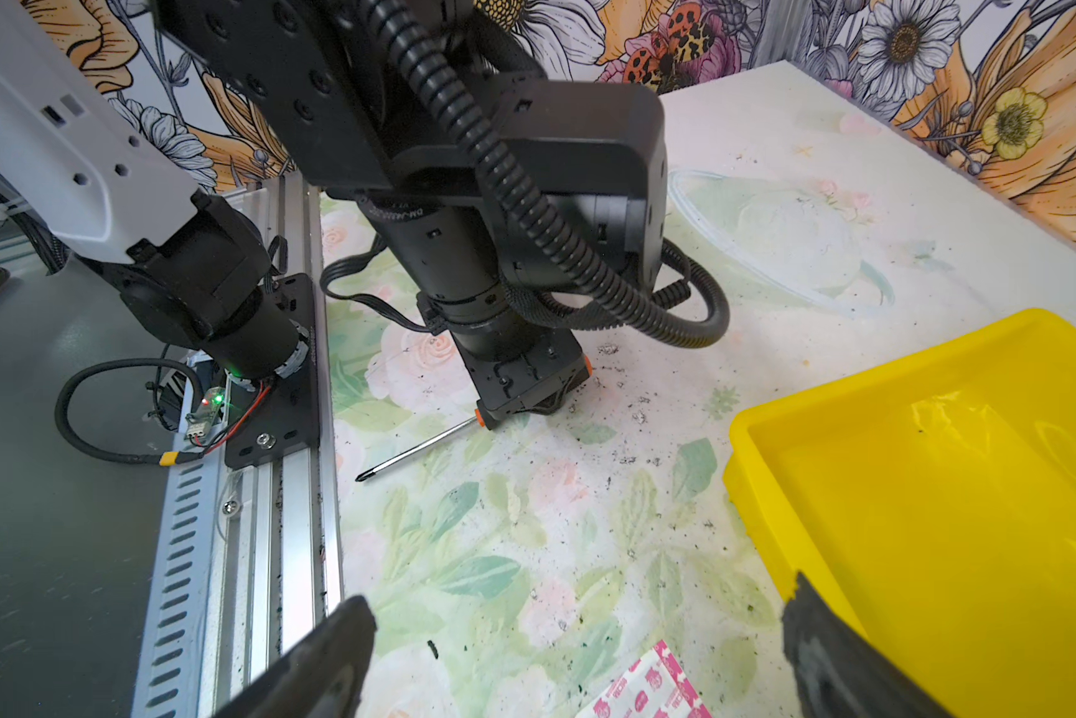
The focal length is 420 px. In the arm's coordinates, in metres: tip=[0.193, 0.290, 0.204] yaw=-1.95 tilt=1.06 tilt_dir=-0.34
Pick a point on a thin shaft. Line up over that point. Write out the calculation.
Thin shaft: pixel (376, 470)
Spot straight below the gripper: (598, 653)
Error right in the picture ≈ -0.169 m
Error up in the picture ≈ 0.114 m
Picture right, in the arm's axes = (cos(yaw), sin(yaw)) = (cos(-1.95), sin(-1.95)) = (-0.370, -0.929)
Picture up, in the arm's axes = (-sin(yaw), cos(yaw)) = (0.929, -0.370)
Move = error right × picture right + error up × picture up = -0.169 × (-0.370, -0.929) + 0.114 × (0.929, -0.370) = (0.168, 0.115) m
New position = tip + move = (0.193, 0.290) + (0.168, 0.115) = (0.361, 0.405) m
Length of the move = √(0.168² + 0.115²) = 0.204 m
Already lined up (within 0.02 m)? 0.204 ≥ 0.02, so no
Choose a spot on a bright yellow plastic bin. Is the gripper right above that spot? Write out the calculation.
Bright yellow plastic bin: pixel (966, 486)
Spot straight below the gripper: (598, 653)
Error right in the picture ≈ 0.260 m
Error up in the picture ≈ 0.091 m
Picture right, in the arm's axes = (cos(yaw), sin(yaw)) = (cos(-1.95), sin(-1.95)) = (-0.370, -0.929)
Picture up, in the arm's axes = (-sin(yaw), cos(yaw)) = (0.929, -0.370)
Move = error right × picture right + error up × picture up = 0.260 × (-0.370, -0.929) + 0.091 × (0.929, -0.370) = (-0.012, -0.275) m
New position = tip + move = (0.193, 0.290) + (-0.012, -0.275) = (0.181, 0.015) m
Length of the move = √((-0.012)² + (-0.275)²) = 0.275 m
Lined up (within 0.02 m)? 0.275 ≥ 0.02, so no
